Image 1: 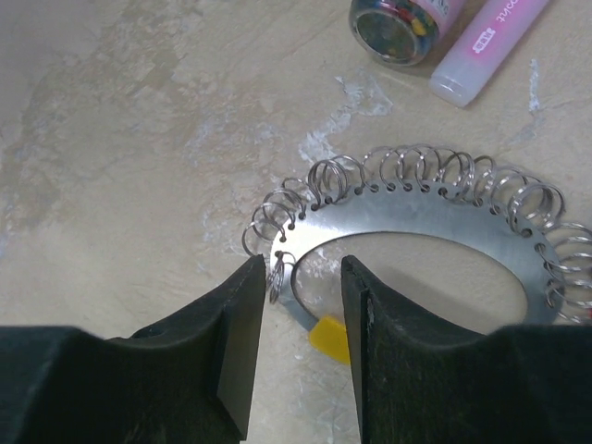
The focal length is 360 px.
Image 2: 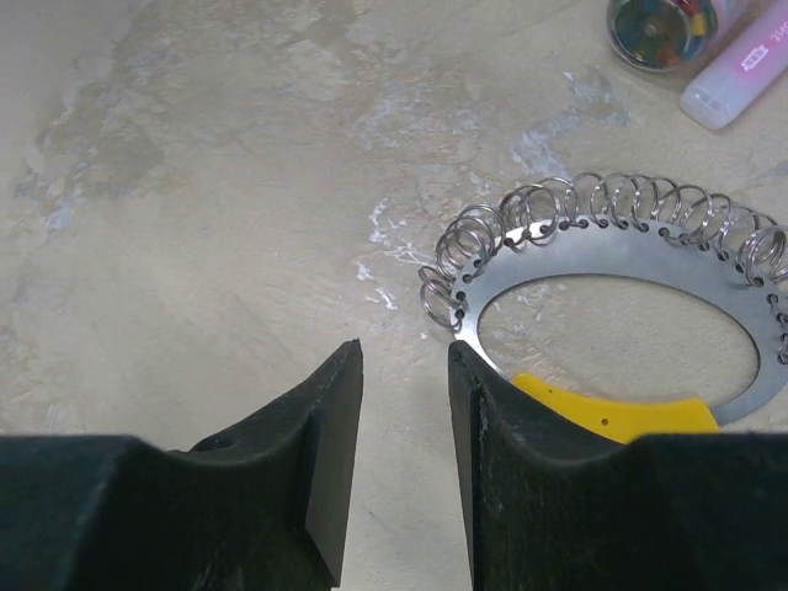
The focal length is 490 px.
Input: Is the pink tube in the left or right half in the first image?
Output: Right.
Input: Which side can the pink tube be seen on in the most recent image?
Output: Right.
